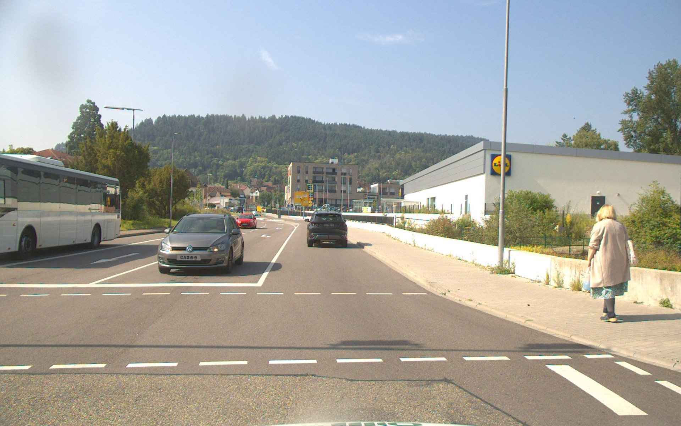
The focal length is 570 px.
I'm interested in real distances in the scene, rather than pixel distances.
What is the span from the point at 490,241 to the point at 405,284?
793cm

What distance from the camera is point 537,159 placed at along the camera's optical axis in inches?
2201

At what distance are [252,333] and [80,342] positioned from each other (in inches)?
79.1

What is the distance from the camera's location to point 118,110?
5459cm

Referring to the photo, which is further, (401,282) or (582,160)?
(582,160)

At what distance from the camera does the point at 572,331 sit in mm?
7574

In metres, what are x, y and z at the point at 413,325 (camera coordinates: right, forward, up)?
(0.93, 7.88, -1.52)

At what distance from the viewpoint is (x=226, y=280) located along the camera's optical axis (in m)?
12.8

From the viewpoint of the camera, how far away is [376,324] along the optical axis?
26.0ft

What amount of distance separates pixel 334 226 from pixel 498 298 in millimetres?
15774

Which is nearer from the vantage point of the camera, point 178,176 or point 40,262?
point 40,262

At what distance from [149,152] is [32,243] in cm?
2868

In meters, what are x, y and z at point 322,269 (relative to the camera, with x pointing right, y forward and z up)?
(-0.65, 15.84, -1.57)

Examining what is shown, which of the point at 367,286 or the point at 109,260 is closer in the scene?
the point at 367,286

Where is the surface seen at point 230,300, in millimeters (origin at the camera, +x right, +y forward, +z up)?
(-2016, 10013, -1513)

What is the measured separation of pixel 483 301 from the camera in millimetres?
10010

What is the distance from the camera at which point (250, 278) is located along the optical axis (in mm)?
13375

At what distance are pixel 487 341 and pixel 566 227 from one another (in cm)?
4015

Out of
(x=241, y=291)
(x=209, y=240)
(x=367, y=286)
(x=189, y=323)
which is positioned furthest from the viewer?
(x=209, y=240)

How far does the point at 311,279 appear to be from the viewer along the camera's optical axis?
1324 cm

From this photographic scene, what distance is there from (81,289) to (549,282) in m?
9.60

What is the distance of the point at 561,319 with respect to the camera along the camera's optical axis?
8375 millimetres

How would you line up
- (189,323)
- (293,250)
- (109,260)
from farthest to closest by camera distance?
(293,250) → (109,260) → (189,323)
